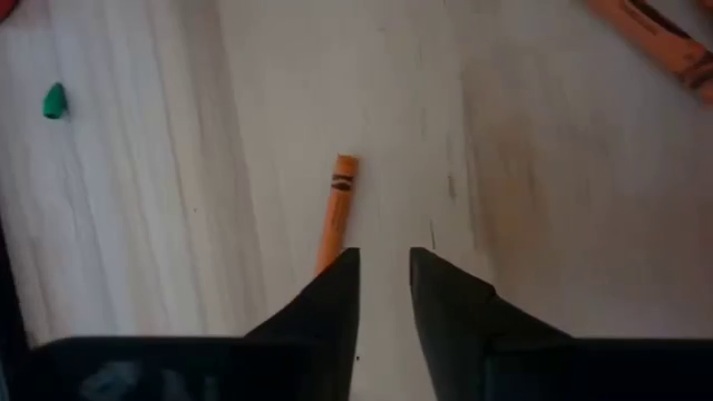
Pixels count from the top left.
Q1. Right or left: which way to slide the gripper toward the orange crayon at pixel (642, 23)?
(a) right
(b) left
A1. (a)

Q2. In the gripper's camera frame: up or down to point at the orange crayon at pixel (642, 23)?
(a) down
(b) up
A2. (b)

Q3. how far in front of the tool tip is the orange crayon at pixel (642, 23), along the approach
A3. 2.5cm

